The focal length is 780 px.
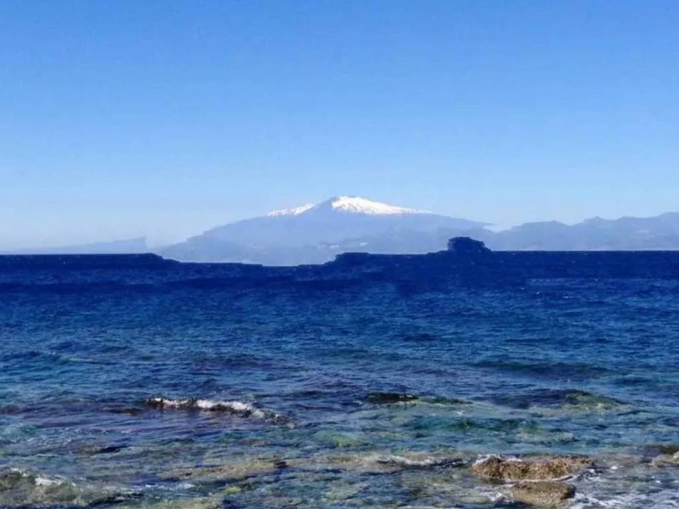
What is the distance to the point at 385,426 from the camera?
87.7ft

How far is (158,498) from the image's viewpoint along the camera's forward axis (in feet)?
62.9

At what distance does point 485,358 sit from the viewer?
42.1 metres

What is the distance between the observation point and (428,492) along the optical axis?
63.9 feet

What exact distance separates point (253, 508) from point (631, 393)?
1994 cm

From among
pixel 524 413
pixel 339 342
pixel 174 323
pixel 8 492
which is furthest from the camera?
pixel 174 323

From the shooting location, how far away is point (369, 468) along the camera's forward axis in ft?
70.7

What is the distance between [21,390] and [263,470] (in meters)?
18.0

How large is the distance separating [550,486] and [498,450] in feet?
12.8

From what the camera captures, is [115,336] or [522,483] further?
[115,336]

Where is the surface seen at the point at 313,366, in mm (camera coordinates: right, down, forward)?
(-1353, 5772, 40438)

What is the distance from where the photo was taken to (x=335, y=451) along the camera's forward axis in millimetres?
23531

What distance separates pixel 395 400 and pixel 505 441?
23.7 ft

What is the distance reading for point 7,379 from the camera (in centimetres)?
3750

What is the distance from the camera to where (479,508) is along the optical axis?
18.3m

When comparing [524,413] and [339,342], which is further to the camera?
[339,342]

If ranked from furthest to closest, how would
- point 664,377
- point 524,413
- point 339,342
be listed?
point 339,342 → point 664,377 → point 524,413

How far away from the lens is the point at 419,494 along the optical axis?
19.3m

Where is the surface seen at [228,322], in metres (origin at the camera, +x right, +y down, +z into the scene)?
(-9.08, 5.56, 64.00)

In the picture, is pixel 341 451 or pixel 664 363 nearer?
pixel 341 451

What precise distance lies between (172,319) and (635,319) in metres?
37.7

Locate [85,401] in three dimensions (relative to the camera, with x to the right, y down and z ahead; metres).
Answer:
(-10.30, 5.95, 31.72)

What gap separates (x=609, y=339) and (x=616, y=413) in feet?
73.5
